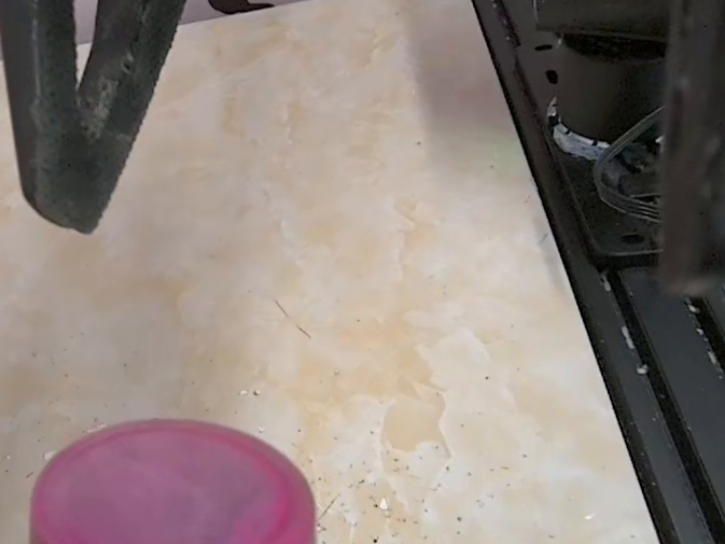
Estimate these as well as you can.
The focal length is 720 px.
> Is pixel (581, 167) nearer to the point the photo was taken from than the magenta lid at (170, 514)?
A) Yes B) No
B
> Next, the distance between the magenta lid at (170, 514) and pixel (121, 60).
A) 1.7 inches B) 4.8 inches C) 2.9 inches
C
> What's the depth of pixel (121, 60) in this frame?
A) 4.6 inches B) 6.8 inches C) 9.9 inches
A
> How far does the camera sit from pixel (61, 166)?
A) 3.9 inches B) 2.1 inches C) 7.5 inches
A
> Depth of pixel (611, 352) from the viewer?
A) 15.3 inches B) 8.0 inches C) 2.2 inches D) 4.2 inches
A
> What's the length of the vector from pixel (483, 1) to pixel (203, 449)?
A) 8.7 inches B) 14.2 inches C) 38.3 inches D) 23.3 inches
D
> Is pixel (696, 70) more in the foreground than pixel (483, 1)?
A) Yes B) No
A
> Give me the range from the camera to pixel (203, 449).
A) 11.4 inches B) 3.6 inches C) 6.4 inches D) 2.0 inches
B
